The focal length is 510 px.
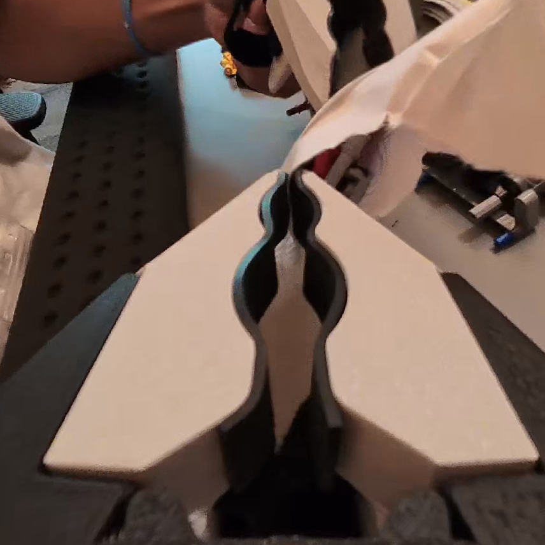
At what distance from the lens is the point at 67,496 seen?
0.065 metres

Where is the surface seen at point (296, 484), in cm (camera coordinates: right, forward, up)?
(1.1, 20.9, -8.2)

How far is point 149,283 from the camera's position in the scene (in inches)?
3.76

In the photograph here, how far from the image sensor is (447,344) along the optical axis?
0.081 meters

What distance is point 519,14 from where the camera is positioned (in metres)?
0.122

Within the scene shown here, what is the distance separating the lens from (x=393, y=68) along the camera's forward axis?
147 mm

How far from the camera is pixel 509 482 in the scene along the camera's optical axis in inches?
2.50

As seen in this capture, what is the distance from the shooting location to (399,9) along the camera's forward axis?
232 millimetres

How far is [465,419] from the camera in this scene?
2.77 inches

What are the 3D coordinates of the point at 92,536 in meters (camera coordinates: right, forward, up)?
(-0.020, 0.061, -0.029)

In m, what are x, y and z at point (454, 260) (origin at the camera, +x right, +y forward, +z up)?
(0.094, 0.256, 0.008)

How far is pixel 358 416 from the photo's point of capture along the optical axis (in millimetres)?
71
